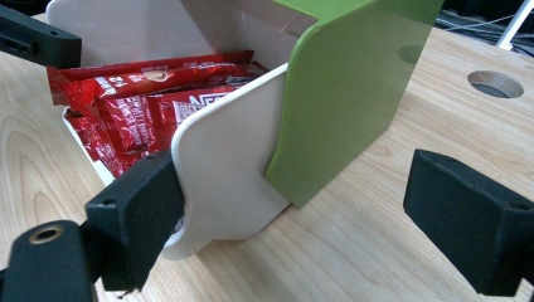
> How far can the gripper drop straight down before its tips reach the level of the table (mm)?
The drop is 82 mm.
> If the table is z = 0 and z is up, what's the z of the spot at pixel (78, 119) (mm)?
Its height is 58 mm.
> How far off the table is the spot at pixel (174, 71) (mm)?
It's 73 mm up.
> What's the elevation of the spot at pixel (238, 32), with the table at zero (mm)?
It's 68 mm up.
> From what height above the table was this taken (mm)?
It's 170 mm up.
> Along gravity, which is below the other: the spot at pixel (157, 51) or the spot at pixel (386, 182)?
It's the spot at pixel (386, 182).
